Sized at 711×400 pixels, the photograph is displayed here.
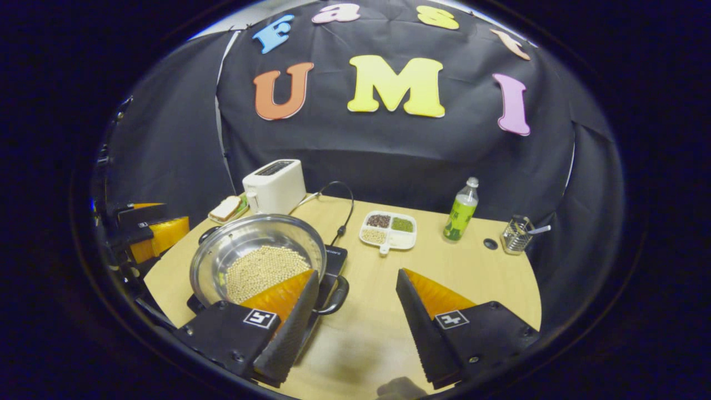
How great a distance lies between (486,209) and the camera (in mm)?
647

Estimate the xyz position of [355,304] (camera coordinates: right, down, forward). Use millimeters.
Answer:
(-3, 228, 306)

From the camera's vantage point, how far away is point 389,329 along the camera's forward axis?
0.810 feet

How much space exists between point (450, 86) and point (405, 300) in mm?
740

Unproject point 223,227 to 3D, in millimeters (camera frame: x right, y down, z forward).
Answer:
(-282, 55, 294)

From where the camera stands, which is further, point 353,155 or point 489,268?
point 353,155

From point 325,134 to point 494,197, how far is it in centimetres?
76.6

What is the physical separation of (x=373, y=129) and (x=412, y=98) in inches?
8.06

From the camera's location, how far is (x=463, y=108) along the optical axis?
0.478 meters

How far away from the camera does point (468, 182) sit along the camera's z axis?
38.5 centimetres

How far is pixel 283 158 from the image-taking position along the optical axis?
0.695m

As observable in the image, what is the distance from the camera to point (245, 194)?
0.577 meters

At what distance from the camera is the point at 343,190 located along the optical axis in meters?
0.710

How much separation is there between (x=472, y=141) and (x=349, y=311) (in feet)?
2.355

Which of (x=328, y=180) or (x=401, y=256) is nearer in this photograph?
(x=401, y=256)

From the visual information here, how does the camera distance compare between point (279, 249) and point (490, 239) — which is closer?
point (279, 249)

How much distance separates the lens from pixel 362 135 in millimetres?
605

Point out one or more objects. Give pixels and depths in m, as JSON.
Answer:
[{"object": "worktop", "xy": [472, 272], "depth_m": 0.357}]
